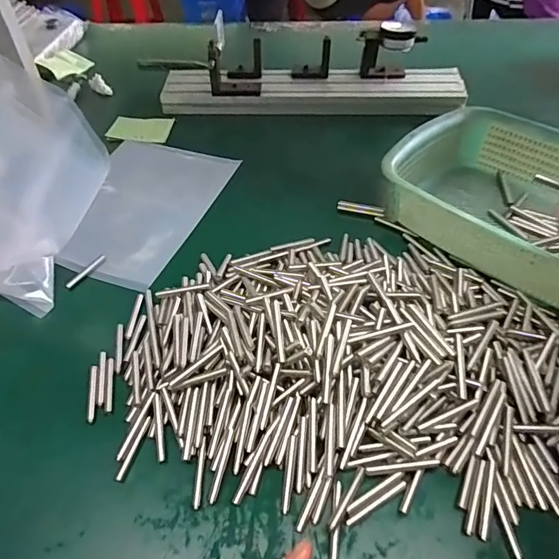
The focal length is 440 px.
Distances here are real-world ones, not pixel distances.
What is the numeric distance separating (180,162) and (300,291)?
0.346m

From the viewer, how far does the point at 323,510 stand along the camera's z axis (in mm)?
333

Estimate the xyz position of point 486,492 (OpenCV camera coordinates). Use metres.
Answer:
(0.159, 0.165, 0.336)

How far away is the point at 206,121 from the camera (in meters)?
0.751

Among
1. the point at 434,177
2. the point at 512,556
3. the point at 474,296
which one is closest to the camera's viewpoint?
the point at 512,556

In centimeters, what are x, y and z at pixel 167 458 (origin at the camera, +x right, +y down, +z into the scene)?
(-9.5, 15.2, 36.0)

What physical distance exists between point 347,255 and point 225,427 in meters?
0.245

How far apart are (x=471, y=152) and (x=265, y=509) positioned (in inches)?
20.80

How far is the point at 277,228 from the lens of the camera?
0.756 metres

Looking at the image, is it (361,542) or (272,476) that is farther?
(272,476)

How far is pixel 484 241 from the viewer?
49.6cm

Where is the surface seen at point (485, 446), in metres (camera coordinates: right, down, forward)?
(0.167, 0.136, 0.357)

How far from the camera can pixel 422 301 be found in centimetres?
42.9

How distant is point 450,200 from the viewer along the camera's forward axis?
578mm

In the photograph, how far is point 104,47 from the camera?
3.429 feet

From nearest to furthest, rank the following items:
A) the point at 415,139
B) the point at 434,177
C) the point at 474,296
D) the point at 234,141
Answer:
the point at 474,296 → the point at 415,139 → the point at 434,177 → the point at 234,141

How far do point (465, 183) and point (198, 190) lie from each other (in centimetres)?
37.5

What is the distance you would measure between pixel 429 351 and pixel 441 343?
0.61 inches

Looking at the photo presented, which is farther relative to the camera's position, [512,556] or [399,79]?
[399,79]

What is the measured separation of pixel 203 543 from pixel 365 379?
180mm

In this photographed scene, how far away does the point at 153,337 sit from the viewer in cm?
43.6

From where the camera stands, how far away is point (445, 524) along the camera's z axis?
329 mm

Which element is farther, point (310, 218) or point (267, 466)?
point (310, 218)
